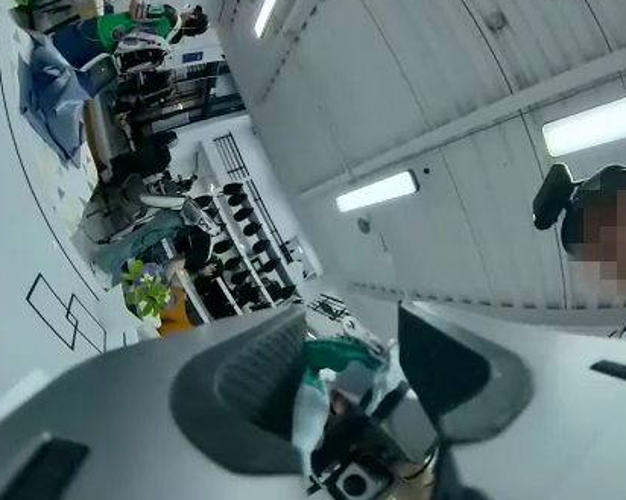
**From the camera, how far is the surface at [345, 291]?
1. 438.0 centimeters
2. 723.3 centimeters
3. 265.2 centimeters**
1.

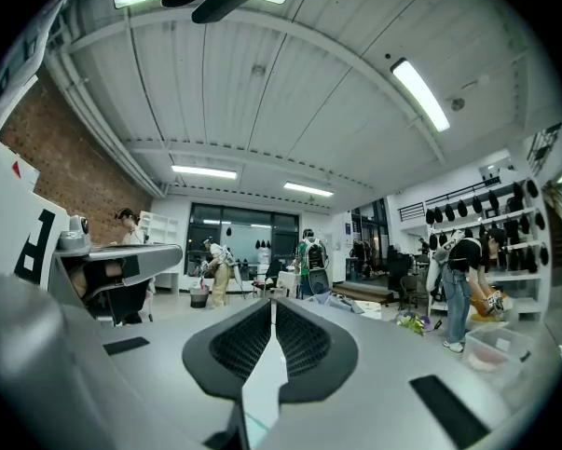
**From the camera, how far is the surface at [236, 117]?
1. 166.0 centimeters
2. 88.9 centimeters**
1.

